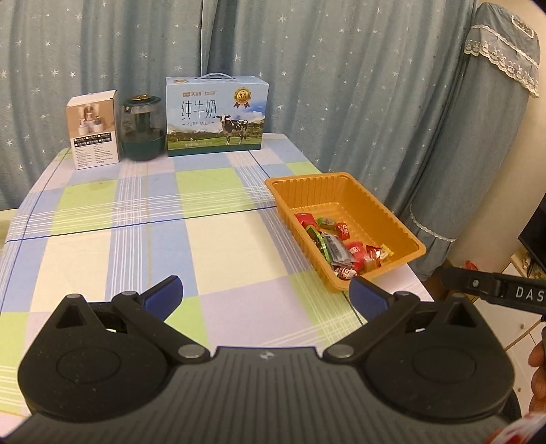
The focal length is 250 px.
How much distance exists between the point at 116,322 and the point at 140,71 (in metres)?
0.890

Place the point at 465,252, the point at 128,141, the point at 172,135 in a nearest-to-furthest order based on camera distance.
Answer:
the point at 128,141 < the point at 172,135 < the point at 465,252

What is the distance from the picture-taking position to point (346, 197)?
0.562 meters

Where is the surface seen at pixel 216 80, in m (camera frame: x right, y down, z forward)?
(-0.133, -0.360, 0.598)

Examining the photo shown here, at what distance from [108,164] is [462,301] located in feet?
2.431

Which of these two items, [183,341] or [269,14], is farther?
[269,14]

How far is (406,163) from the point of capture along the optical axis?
130.5 centimetres

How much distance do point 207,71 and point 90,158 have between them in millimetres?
476

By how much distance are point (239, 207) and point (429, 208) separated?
3.741 ft

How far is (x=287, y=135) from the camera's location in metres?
0.978

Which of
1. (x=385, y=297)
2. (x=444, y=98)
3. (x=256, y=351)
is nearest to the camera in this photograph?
(x=256, y=351)

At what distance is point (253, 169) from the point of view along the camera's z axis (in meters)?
0.649

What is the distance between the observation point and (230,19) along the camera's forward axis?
0.616m

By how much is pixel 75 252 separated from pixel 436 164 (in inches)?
58.99

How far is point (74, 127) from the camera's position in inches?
19.04

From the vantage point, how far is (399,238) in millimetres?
438

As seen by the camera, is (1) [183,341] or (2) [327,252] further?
(2) [327,252]

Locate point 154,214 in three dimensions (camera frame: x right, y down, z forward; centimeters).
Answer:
(-22.1, -0.4, 46.9)

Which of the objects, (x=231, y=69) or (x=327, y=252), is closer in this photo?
(x=327, y=252)

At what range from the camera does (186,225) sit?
0.460m

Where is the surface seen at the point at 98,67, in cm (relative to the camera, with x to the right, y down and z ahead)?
(-52.9, -47.0, 57.0)

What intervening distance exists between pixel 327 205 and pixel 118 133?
573 mm

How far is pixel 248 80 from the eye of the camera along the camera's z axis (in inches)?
25.36
